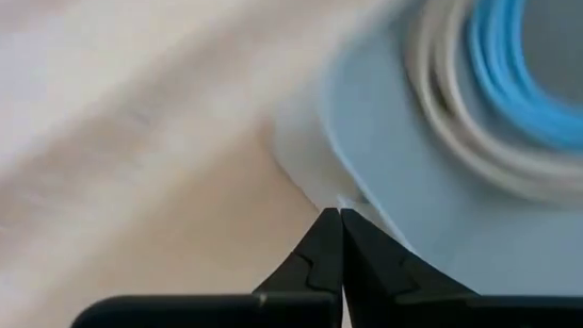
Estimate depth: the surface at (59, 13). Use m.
It's 0.138 metres away.
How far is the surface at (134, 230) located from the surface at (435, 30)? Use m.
They're about 0.189 metres apart.
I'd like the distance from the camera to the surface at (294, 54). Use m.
0.172 metres, roughly.
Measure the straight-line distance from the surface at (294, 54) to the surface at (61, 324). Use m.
The distance is about 0.154 metres.
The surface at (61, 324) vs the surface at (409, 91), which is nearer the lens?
The surface at (61, 324), by the look of it.
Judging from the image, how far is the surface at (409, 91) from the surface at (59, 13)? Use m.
About 0.171 metres apart.
